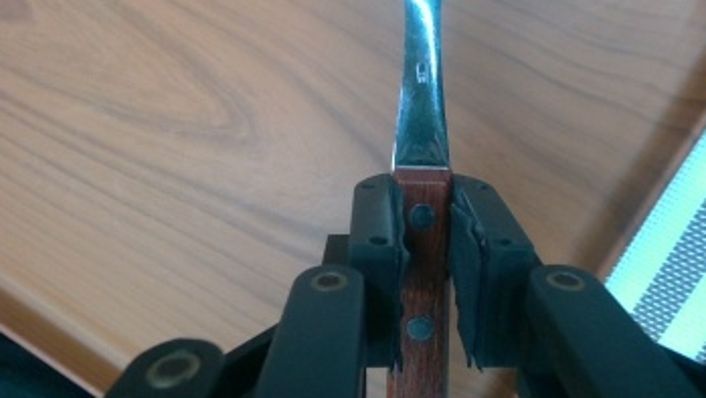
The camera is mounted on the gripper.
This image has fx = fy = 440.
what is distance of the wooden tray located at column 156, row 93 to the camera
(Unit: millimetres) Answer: 168
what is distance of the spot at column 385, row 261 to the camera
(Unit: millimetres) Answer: 76
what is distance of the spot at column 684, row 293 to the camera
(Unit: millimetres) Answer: 130
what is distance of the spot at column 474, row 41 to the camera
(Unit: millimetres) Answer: 135
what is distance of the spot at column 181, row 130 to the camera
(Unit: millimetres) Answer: 167
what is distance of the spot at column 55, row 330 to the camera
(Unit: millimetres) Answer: 192
